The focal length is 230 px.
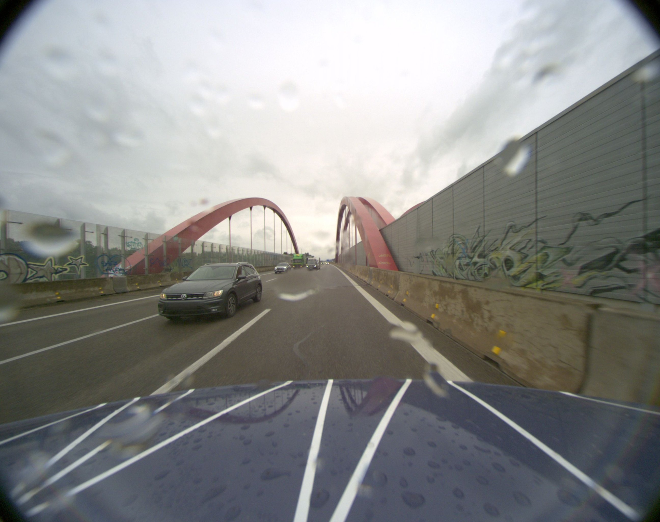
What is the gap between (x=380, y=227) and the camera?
27.6m

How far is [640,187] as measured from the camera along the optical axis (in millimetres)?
3817

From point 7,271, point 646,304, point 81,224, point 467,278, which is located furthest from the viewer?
point 81,224

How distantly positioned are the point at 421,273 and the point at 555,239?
8.38m

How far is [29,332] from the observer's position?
21.1 ft

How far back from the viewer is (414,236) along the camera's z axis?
14.6 meters

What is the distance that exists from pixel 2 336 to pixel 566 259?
45.9 feet

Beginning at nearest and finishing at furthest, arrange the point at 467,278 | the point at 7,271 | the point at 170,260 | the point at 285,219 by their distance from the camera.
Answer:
1. the point at 467,278
2. the point at 7,271
3. the point at 170,260
4. the point at 285,219

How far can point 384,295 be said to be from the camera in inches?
379

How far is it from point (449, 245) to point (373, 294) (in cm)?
401

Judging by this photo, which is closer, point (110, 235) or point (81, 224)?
point (81, 224)

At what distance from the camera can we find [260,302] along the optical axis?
9.61 meters

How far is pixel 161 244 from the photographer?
66.1 feet

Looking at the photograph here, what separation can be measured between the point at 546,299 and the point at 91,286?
19204mm

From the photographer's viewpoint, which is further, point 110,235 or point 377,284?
point 110,235

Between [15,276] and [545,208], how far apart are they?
19.8m

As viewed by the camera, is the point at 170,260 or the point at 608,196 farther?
the point at 170,260

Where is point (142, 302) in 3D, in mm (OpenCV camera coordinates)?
(-9242, 1883, 11372)

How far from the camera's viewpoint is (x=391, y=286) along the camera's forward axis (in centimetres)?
907

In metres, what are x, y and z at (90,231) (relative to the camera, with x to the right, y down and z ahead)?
(-13.82, -1.83, 13.31)

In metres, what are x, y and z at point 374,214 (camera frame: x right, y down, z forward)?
(5.74, -6.52, 30.99)

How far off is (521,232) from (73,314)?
15.5 metres

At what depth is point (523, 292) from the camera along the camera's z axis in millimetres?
6277
